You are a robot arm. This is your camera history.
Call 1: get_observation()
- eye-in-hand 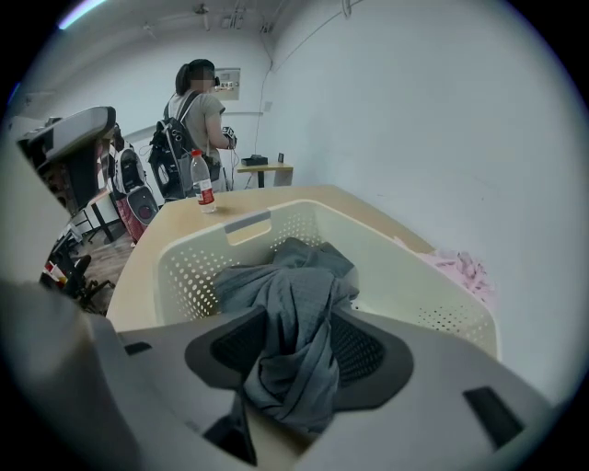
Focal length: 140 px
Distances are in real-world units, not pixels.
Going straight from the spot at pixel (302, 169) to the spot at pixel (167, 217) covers 124 centimetres.
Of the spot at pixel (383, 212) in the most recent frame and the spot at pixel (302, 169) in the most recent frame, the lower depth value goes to the spot at pixel (383, 212) in the most recent frame.
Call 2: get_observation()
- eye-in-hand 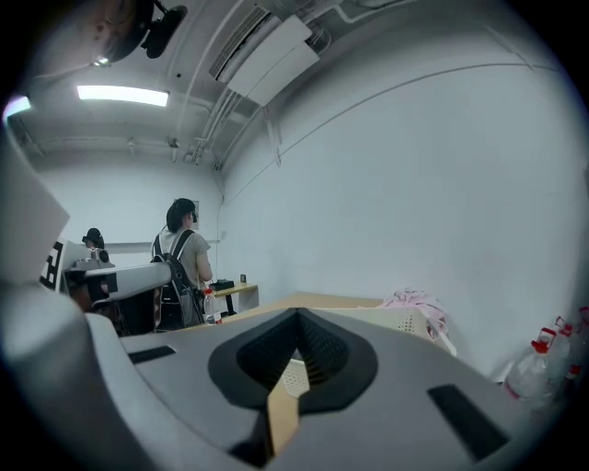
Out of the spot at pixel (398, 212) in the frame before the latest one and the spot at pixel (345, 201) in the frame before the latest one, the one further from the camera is the spot at pixel (345, 201) in the frame before the latest one.
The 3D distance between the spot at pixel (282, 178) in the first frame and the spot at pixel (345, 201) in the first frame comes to 148 centimetres.
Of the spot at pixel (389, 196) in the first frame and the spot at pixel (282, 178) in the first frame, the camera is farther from the spot at pixel (282, 178) in the first frame.
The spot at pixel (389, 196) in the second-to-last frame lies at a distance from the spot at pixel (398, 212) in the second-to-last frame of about 9 centimetres.
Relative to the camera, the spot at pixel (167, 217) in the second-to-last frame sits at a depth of 46 centimetres.
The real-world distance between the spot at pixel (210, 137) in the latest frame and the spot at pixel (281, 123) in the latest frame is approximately 134 centimetres.
